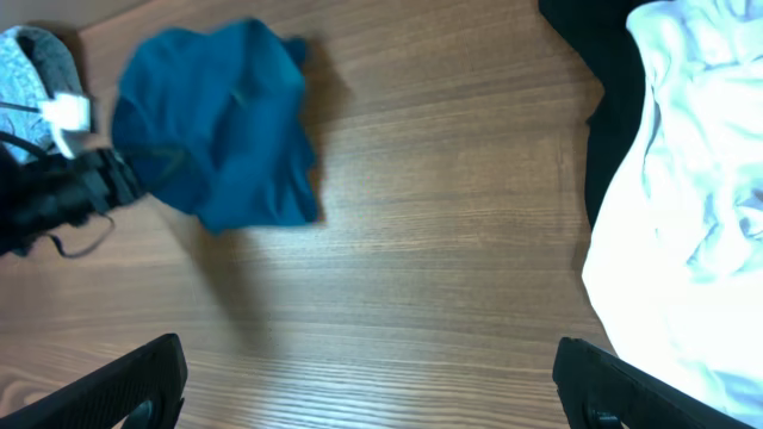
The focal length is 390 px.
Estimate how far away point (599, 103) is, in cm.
33.8
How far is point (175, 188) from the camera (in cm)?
45.2
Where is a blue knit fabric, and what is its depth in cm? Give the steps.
Position in the image: (210, 85)
Endpoints: (204, 34), (219, 230)
Size in pixels = √((219 − 204)² + (230 − 34)²) = 197 px
Physical size ≈ 22.5 cm
Depth = focal length × physical size / size in pixels = 390 × 22.5 / 197 = 44.5 cm
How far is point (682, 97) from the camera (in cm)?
29.9
